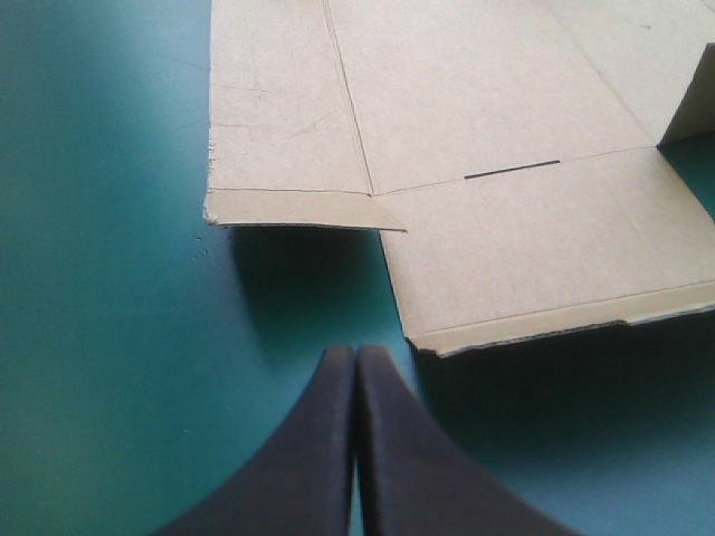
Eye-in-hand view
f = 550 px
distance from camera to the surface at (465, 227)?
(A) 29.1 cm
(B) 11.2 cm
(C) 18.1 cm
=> A
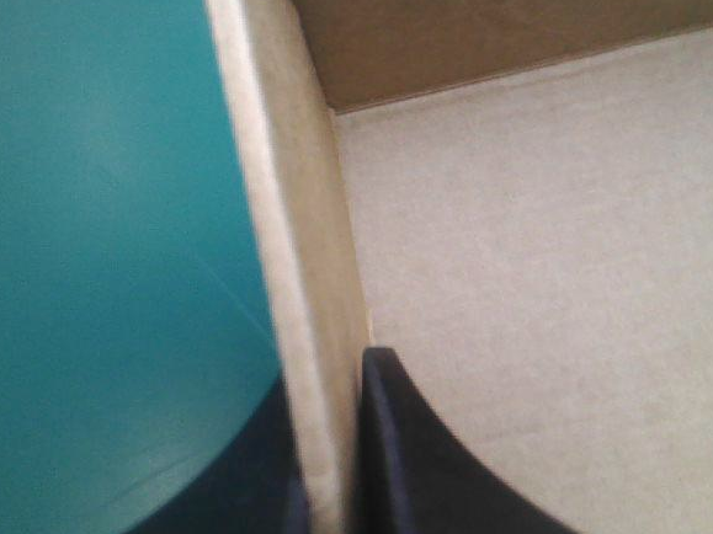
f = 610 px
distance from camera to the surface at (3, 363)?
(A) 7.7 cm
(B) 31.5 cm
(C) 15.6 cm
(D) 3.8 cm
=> B
